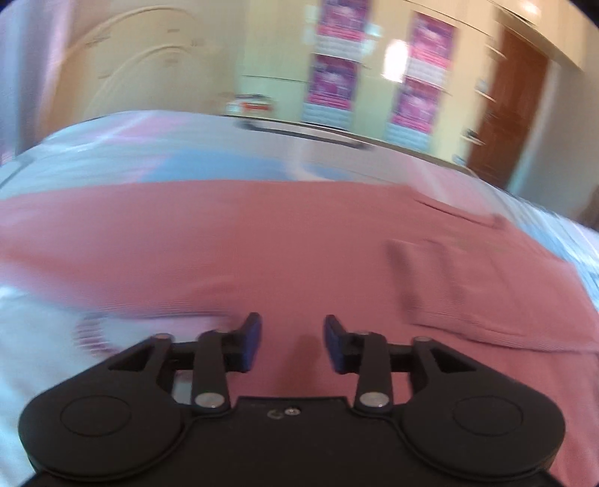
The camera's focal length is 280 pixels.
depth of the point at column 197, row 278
approx. 20.1 cm
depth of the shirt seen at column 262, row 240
approx. 24.1 cm
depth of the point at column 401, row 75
approx. 181.6 cm
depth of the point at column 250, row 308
approx. 18.9 cm
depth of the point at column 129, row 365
approx. 7.6 cm
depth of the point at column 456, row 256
approx. 26.7 cm
